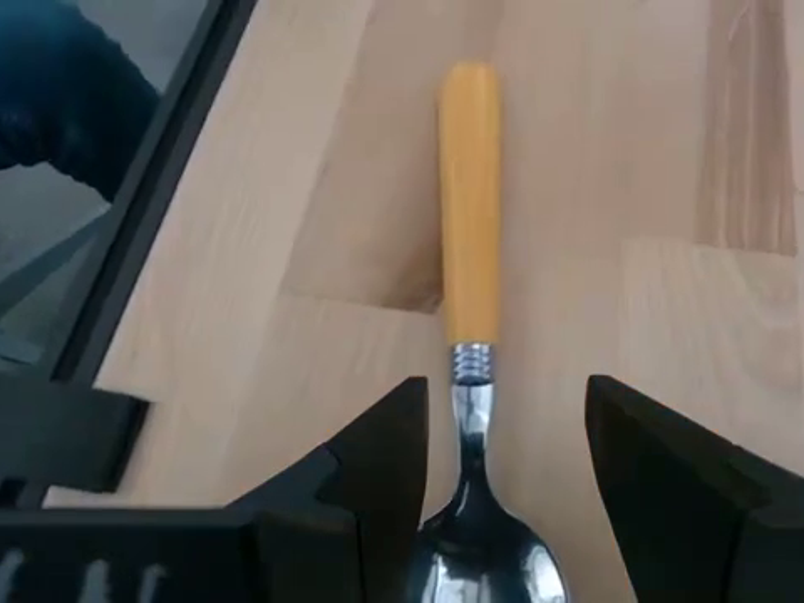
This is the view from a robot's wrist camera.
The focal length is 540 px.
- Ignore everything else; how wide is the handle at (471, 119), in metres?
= 0.016
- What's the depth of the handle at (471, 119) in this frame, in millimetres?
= 161
